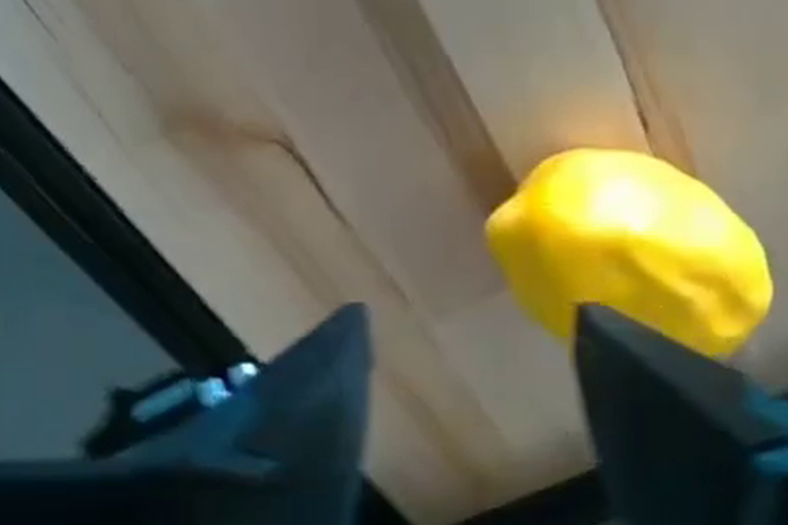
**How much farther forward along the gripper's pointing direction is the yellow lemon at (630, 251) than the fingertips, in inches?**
The fingertips would draw level with the yellow lemon at (630, 251) after a forward move of 1.3 in.

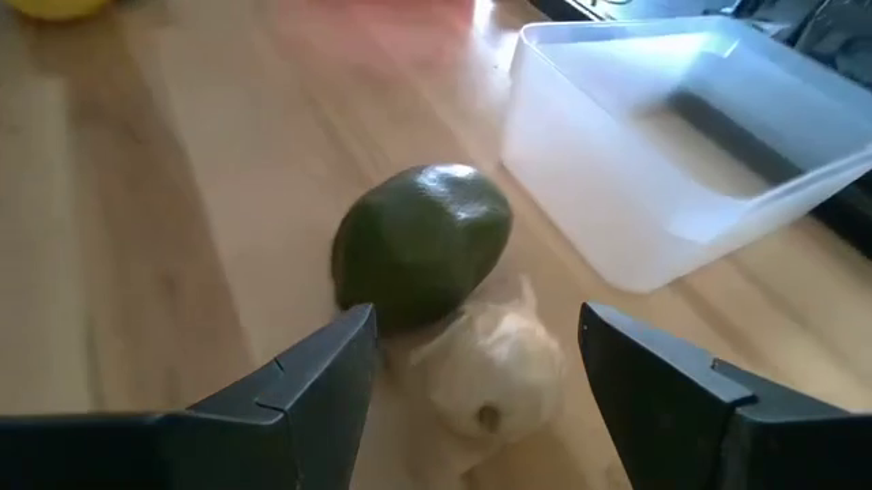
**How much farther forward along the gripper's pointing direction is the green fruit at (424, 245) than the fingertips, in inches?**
The fingertips would draw level with the green fruit at (424, 245) after a forward move of 1.4 in.

